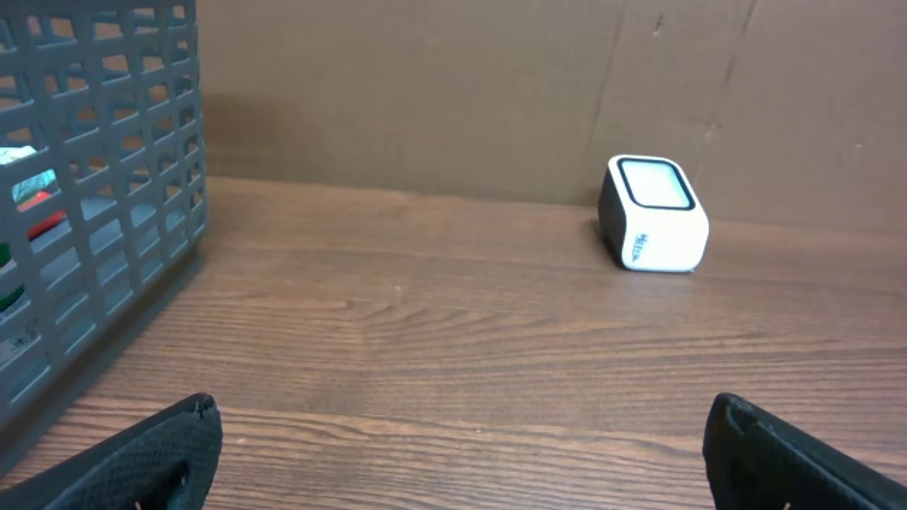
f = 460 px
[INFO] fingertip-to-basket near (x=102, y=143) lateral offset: 8.0 inches to the left
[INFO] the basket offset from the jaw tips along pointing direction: 7.7 inches
